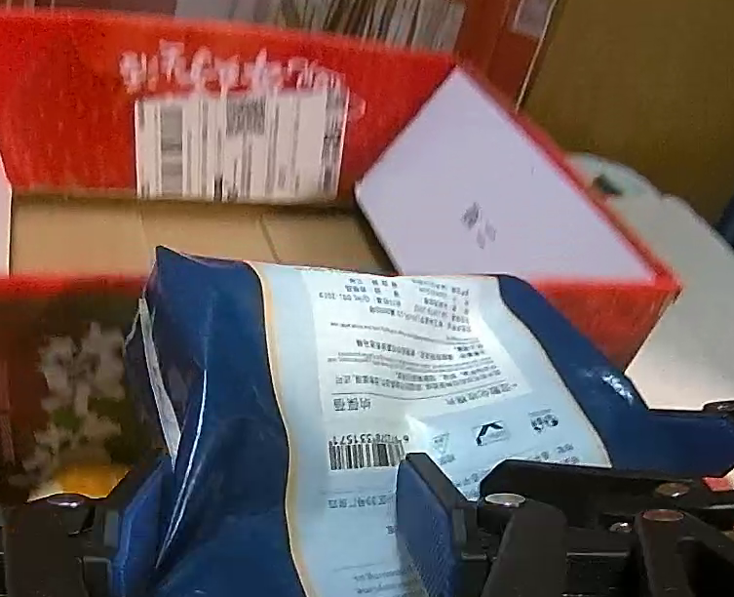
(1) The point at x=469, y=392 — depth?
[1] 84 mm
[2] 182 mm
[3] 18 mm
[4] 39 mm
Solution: [2]
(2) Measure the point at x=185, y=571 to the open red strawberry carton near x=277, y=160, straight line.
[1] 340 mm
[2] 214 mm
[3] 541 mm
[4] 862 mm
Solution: [1]
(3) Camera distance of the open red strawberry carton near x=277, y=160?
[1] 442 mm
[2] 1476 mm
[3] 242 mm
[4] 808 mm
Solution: [1]
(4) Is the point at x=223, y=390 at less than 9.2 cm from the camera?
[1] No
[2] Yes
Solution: [1]
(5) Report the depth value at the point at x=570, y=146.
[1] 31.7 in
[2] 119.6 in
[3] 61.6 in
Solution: [1]
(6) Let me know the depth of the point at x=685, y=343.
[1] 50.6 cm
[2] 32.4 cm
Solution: [1]
